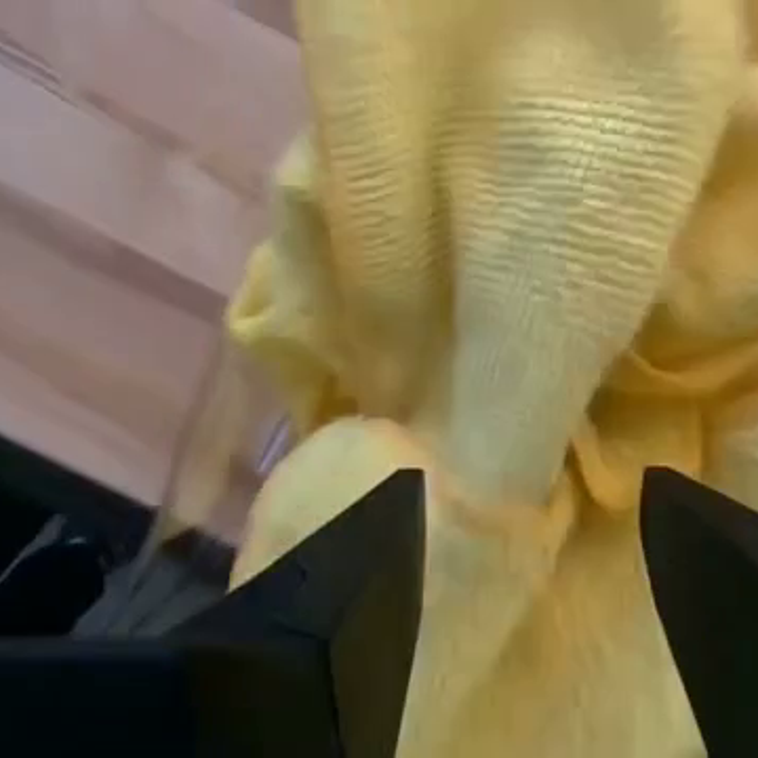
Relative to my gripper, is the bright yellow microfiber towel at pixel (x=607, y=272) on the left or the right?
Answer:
Right
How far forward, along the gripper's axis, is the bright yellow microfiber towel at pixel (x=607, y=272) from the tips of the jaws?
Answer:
0.6 inches
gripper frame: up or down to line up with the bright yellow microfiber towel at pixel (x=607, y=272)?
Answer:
Up
